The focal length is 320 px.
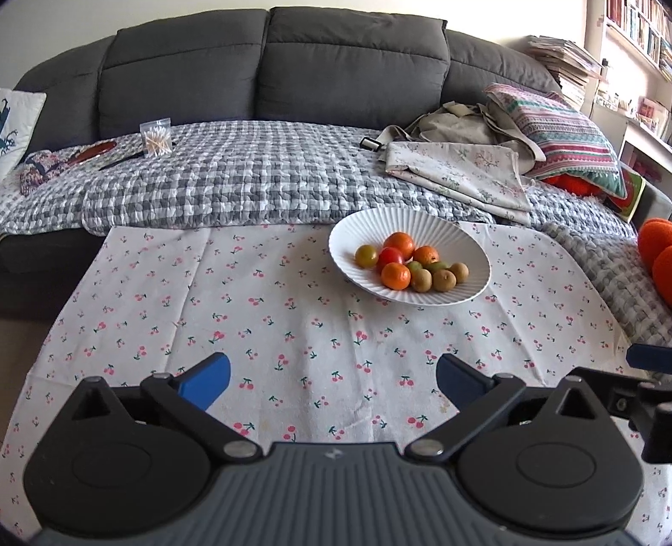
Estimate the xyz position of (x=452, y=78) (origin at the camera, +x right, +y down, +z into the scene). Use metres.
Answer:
(0.388, -0.650, 0.861)

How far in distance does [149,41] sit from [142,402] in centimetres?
121.6

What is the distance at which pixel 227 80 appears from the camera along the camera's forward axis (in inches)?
31.79

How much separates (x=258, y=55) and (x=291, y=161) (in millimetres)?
586

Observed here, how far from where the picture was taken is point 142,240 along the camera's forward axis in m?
0.437

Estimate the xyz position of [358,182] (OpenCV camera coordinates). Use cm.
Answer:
(3.8, -15.5, 52.8)

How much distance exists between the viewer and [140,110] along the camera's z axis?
78.6 cm

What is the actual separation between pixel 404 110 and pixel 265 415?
904mm

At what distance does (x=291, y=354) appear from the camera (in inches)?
12.22

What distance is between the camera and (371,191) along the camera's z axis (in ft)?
1.711

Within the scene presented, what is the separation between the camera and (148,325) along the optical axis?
0.316 meters

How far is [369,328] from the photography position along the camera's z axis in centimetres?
34.5

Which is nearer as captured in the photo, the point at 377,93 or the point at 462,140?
the point at 462,140

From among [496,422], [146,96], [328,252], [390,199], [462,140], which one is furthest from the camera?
[146,96]

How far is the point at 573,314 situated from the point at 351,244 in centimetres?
34.9

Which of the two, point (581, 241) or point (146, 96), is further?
point (146, 96)

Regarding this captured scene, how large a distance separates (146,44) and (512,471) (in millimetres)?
1275

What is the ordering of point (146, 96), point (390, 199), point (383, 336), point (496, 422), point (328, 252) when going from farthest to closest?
1. point (146, 96)
2. point (390, 199)
3. point (328, 252)
4. point (383, 336)
5. point (496, 422)

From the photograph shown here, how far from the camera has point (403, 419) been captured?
0.854 ft

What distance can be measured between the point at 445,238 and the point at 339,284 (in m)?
0.183

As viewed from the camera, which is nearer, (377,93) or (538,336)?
(538,336)

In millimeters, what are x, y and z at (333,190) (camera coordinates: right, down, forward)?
(-4, -136, 510)

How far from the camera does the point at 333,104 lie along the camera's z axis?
2.779ft
